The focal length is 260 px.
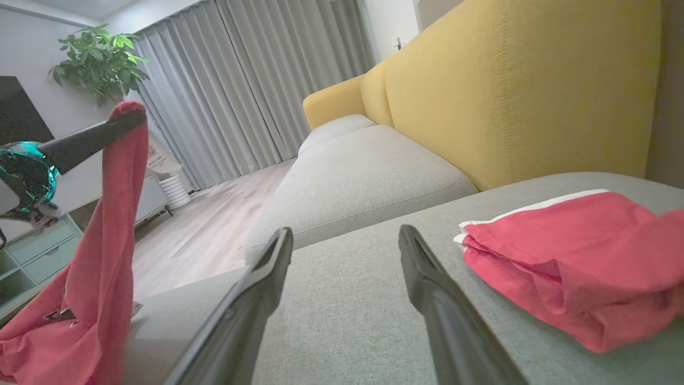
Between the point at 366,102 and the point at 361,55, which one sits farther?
the point at 361,55

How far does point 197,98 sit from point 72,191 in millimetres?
1799

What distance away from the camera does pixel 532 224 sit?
0.775ft

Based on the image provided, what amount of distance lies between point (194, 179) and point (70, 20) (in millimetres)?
2075

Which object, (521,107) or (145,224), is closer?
(521,107)

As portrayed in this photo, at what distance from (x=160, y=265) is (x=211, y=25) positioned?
2.938 meters

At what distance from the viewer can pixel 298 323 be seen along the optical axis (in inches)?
10.12

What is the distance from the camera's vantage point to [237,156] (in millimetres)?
3643

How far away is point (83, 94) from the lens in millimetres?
2560

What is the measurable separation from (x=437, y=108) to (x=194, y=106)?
3.623m

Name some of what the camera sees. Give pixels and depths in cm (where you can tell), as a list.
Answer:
- wooden floor [203,235]: 189.9 cm
- garment [102,256]

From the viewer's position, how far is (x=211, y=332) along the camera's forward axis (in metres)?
0.065

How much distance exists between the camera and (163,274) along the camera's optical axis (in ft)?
4.968

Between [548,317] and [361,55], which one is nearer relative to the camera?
[548,317]

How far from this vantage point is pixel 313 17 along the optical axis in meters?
3.035

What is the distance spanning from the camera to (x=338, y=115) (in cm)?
265.3

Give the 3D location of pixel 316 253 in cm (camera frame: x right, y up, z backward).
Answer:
(-3.9, -5.8, -39.0)

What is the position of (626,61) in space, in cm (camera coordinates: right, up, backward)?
(47.4, 25.5, -40.9)
